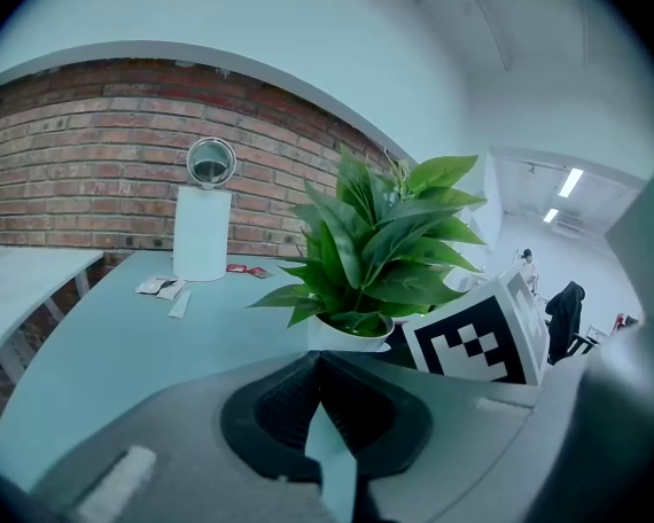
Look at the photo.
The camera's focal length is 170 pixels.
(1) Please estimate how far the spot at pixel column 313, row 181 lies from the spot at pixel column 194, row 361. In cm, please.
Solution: About 71.3 cm
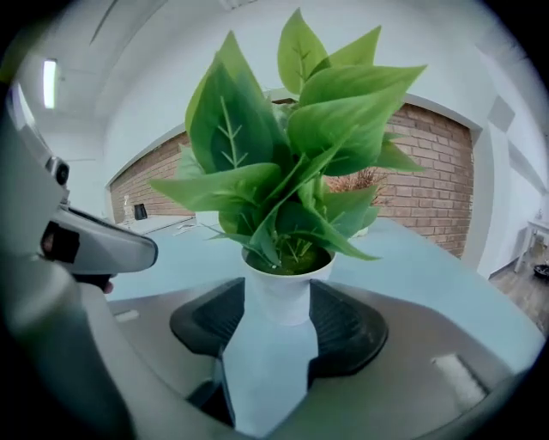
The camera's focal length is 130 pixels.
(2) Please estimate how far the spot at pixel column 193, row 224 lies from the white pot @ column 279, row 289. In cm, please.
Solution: About 66.3 cm
